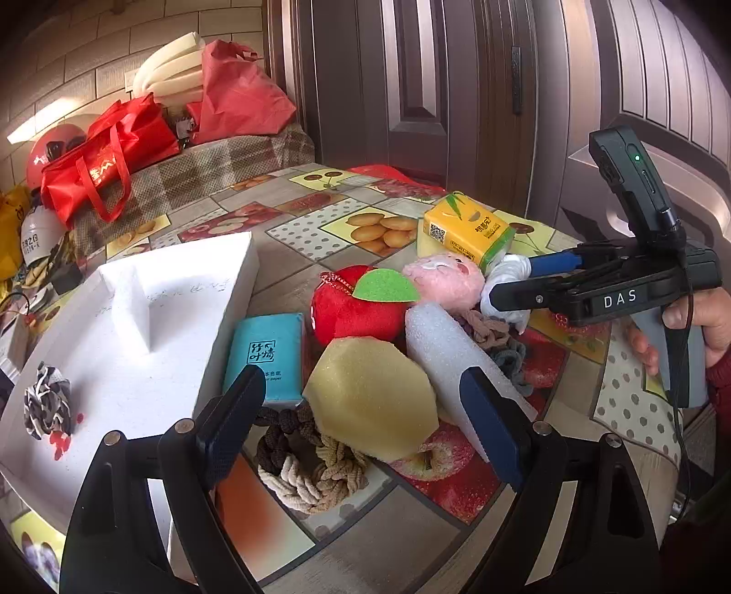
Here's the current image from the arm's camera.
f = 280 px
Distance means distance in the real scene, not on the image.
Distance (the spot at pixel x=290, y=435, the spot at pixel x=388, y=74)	0.92 m
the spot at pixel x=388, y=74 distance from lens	0.65 m
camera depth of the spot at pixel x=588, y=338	0.18 m
